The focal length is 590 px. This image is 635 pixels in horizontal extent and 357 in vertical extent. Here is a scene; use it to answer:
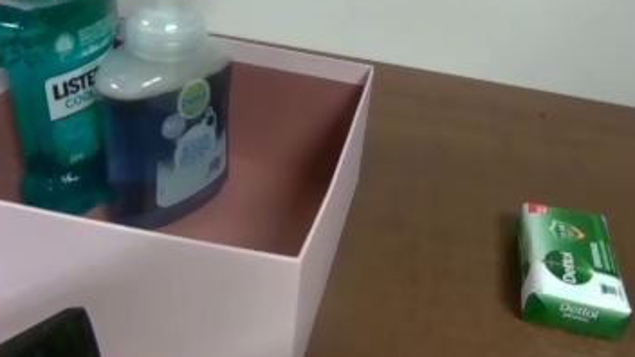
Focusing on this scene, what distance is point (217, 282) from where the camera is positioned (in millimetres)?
234

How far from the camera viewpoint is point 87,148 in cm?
34.4

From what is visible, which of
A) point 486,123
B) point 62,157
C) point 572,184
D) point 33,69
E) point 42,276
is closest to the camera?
point 42,276

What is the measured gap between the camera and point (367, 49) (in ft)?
2.017

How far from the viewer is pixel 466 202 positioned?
420 mm

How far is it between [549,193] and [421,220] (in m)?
0.116

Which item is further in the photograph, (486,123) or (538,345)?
(486,123)

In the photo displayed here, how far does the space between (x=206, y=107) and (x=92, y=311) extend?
0.139 meters

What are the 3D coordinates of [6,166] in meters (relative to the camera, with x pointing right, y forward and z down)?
(-0.170, 0.342, -0.007)

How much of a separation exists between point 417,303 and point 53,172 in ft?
0.711

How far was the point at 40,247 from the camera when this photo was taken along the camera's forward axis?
0.245 meters

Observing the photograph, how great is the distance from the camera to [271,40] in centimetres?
63.2

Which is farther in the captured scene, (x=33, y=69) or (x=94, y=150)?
(x=94, y=150)

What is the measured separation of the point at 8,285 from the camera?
265mm

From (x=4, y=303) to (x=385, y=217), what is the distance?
22.2 centimetres

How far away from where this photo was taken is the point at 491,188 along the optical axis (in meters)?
0.439

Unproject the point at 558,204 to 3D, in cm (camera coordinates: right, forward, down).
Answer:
(18.2, 42.7, 2.0)

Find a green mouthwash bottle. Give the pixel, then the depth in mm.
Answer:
(51, 74), 309 mm

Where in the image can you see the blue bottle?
(170,110)
